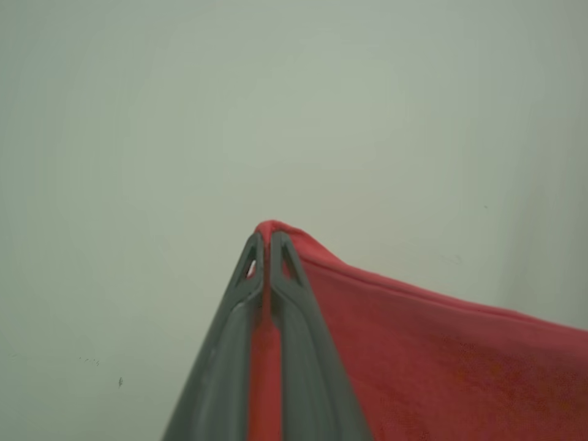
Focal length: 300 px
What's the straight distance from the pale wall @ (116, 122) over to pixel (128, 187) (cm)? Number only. 9.9
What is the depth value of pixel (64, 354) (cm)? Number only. 29.1
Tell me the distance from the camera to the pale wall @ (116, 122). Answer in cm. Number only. 38.3
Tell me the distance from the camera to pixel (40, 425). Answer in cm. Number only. 27.6
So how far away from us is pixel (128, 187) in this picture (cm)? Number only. 35.9
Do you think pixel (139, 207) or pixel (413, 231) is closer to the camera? pixel (139, 207)
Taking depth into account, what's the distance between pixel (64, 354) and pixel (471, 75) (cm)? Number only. 81.4
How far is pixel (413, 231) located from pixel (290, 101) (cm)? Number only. 33.6
